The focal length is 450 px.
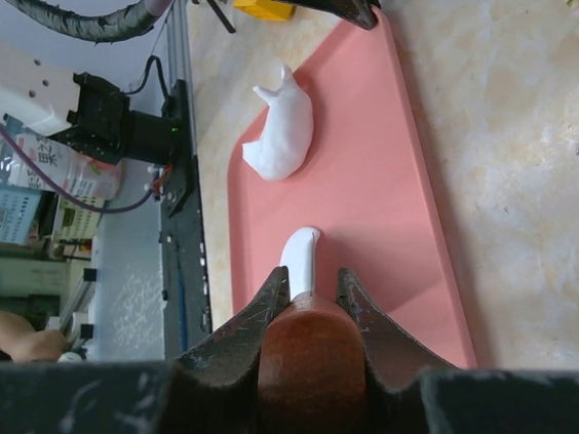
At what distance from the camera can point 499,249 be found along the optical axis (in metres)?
0.192

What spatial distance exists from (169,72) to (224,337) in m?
0.696

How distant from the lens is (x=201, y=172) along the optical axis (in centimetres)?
53.4

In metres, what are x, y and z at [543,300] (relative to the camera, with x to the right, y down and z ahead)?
(0.104, 0.034, 0.172)

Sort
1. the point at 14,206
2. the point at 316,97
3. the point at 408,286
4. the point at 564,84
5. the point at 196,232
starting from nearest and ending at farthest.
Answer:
the point at 564,84 < the point at 408,286 < the point at 316,97 < the point at 196,232 < the point at 14,206

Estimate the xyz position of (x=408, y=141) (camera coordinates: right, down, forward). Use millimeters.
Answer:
(68, -43, 248)

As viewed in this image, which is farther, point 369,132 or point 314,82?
point 314,82

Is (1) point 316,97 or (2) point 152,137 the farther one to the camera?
(2) point 152,137

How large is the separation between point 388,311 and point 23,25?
2.621 feet

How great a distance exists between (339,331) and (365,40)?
26.4cm

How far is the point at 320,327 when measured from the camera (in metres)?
0.077

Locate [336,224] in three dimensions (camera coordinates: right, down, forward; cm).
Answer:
(3.2, 0.5, 29.5)

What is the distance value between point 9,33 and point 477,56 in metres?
0.813

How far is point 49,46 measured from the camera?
0.797 metres

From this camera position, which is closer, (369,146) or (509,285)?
(509,285)

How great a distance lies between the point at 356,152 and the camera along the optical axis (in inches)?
11.29

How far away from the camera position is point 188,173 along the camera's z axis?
21.90 inches

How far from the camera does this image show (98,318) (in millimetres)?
860

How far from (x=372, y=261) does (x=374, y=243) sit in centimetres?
1.0

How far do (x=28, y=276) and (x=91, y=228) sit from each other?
4.814 meters

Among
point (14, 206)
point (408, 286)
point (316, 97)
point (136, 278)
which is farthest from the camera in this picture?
point (14, 206)

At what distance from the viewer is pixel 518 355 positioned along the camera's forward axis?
6.98 inches

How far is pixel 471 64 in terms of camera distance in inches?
8.64
